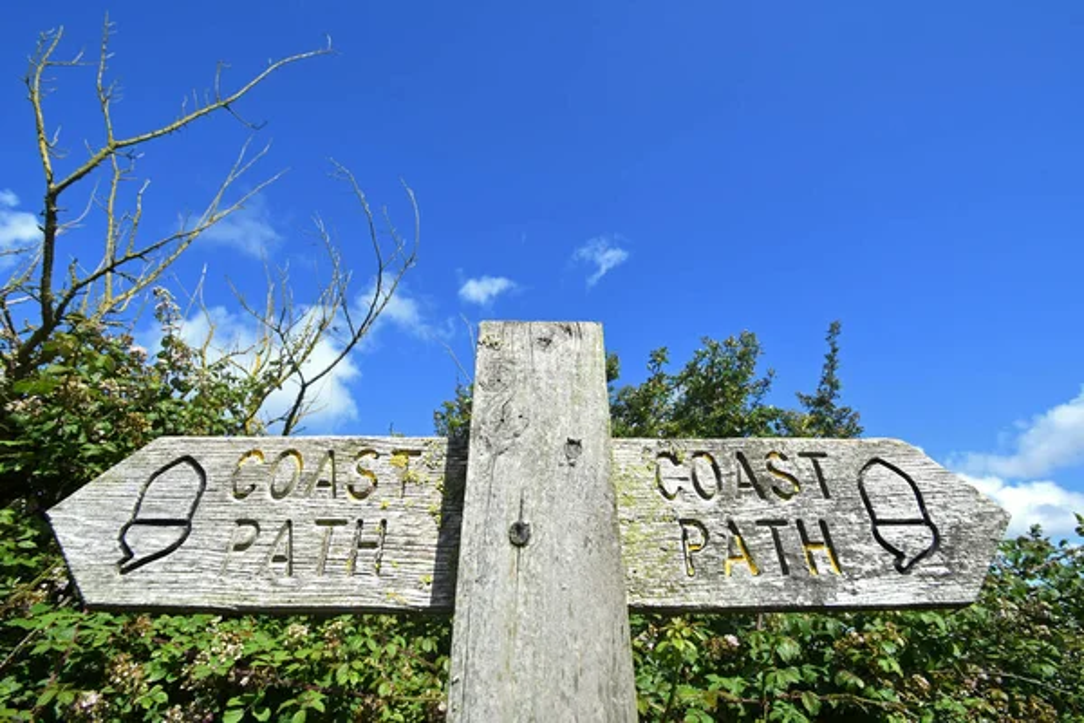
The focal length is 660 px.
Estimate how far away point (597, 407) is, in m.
0.531
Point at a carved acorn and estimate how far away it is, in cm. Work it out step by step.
Location: (161, 514)
Edges: (123, 573), (196, 461)
Span in the image = √((196 − 123)² + (573 − 461)²) = 134 px
True span ≈ 11.0 cm
Depth = focal length × true span ÷ span in the image = 660 × 11.0 ÷ 134 = 54.2 cm
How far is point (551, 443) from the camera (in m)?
0.512
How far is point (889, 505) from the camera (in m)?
0.549
